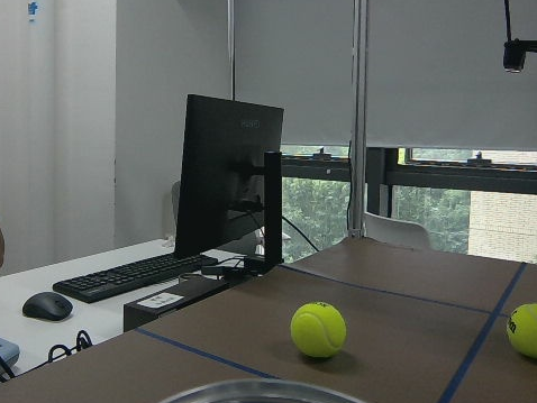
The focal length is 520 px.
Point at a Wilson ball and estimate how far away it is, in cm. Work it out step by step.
Position in the image: (318, 327)
Opposite edges: (290, 330), (346, 330)
Apparent size = 346 - 290 = 56 px
Real size ~ 6.9 cm
Depth = focal length * real size / apparent size = 520 * 6.9 / 56 = 64.1 cm
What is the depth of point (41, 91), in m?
2.51
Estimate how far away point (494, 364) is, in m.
0.65
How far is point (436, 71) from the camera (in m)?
2.50
